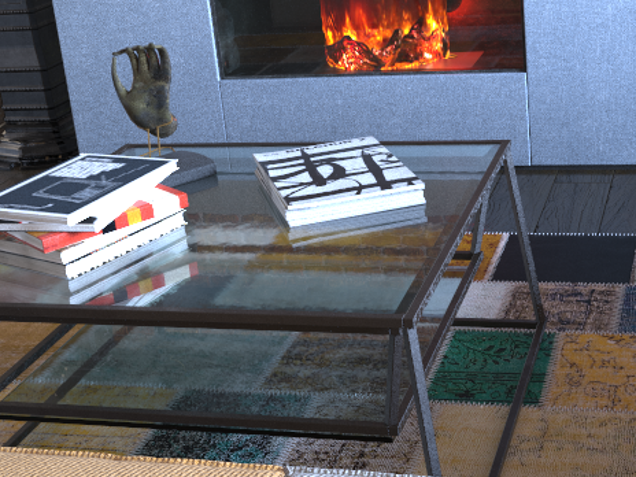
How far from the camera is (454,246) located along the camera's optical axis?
1718 mm

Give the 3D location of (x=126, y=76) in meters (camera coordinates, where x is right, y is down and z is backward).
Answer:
(-0.55, -0.47, -3.55)

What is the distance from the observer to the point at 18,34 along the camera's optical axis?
3811 mm

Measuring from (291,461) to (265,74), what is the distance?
1669 mm

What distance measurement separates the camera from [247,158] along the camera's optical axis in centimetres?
224

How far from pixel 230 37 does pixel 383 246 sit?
181cm

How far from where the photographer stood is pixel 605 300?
243cm

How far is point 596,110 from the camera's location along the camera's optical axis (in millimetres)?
3169

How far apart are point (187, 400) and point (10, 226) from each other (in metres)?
0.36

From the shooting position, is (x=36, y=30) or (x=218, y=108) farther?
(x=36, y=30)

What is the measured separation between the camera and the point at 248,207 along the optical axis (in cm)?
197

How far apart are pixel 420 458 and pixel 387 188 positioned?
0.44 m

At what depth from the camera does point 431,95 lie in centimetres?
329

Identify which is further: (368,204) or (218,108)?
(218,108)

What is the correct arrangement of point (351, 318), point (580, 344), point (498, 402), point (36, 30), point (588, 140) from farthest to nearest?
point (36, 30)
point (588, 140)
point (580, 344)
point (498, 402)
point (351, 318)

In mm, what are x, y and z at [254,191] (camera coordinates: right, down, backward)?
(-106, -80, -2049)

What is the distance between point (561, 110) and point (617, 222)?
18.3 inches

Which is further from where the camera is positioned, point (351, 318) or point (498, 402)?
point (498, 402)

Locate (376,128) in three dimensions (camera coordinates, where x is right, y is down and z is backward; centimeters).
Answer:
(16, -31, -338)

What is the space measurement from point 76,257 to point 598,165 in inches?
72.7

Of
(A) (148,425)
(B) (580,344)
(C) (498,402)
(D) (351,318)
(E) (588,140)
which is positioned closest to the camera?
(D) (351,318)

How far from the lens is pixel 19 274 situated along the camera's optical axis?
5.89 ft

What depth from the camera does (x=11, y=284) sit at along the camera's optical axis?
1.76 m
